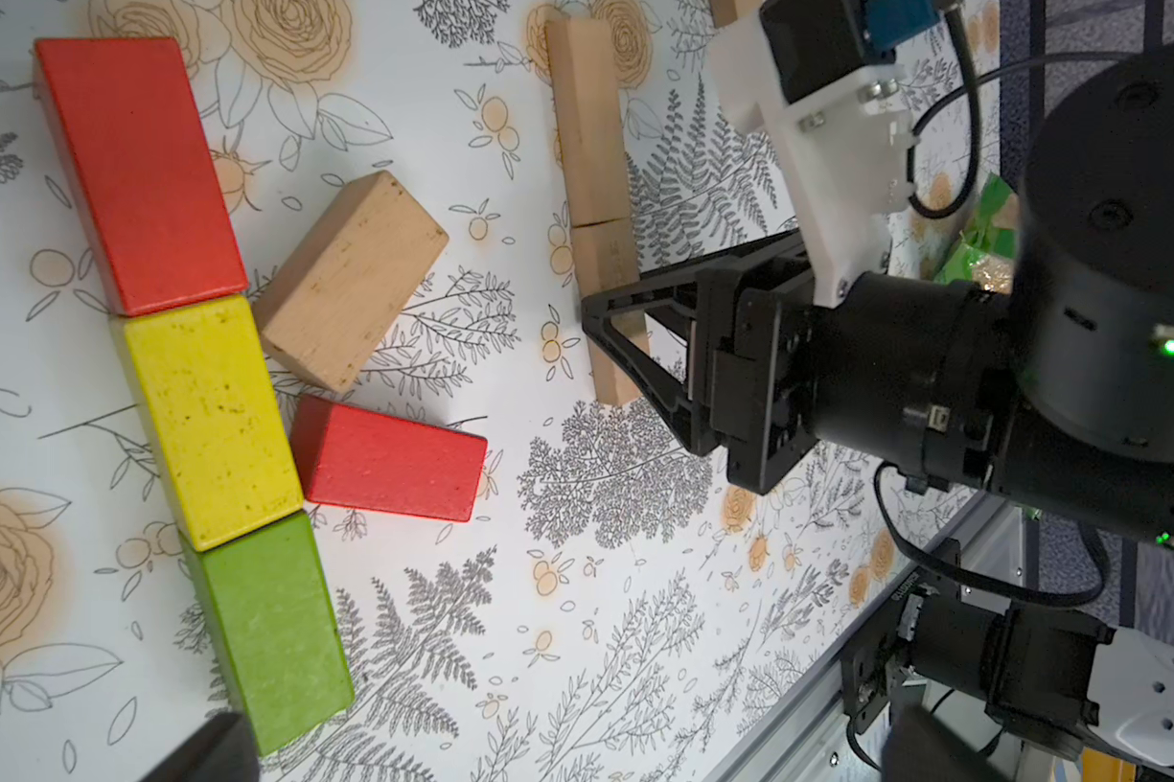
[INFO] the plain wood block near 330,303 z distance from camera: 186 millimetres
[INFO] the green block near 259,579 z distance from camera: 179 millimetres
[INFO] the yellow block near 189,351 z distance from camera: 164 millimetres
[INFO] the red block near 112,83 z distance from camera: 150 millimetres
